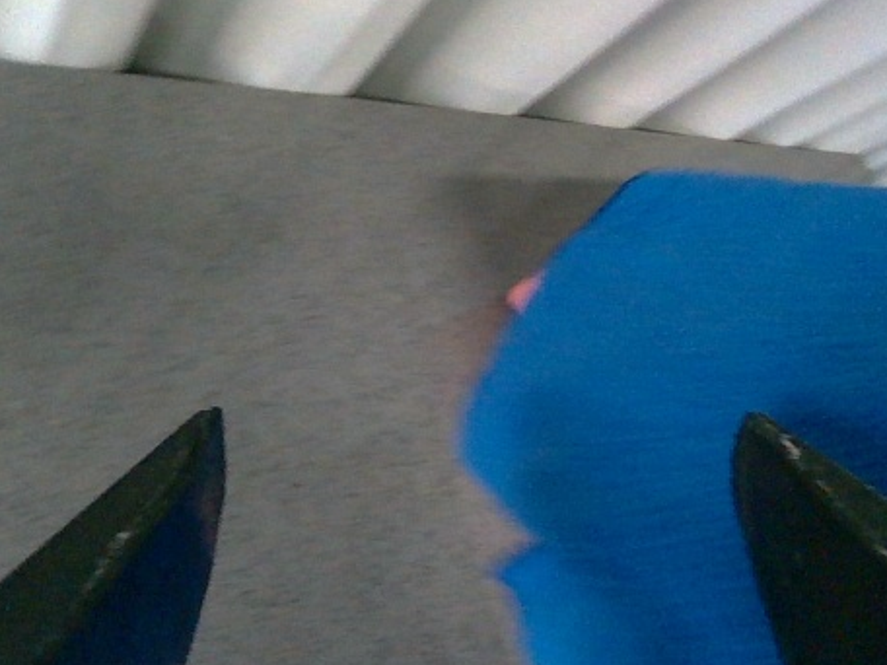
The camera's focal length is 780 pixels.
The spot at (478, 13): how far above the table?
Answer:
Its height is 99 millimeters.
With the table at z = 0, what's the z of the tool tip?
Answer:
The drop is 285 millimeters.
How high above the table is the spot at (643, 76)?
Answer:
Its height is 89 millimeters.
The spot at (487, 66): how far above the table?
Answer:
It's 61 millimeters up.
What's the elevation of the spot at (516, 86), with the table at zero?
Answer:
It's 54 millimeters up.
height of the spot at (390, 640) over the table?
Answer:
It's 0 millimeters up.
